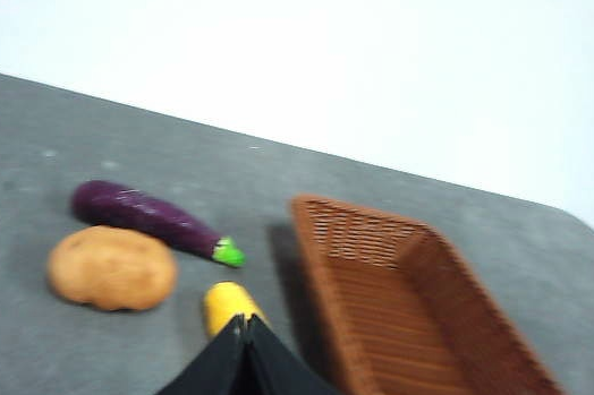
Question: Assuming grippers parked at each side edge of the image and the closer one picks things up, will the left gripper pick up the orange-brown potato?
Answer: yes

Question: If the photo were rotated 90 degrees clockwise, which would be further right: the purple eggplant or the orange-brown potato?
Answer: the purple eggplant

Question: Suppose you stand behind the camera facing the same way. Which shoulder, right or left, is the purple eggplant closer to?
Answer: left

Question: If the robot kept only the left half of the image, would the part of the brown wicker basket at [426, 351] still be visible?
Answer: no

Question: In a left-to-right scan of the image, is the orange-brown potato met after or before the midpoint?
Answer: before

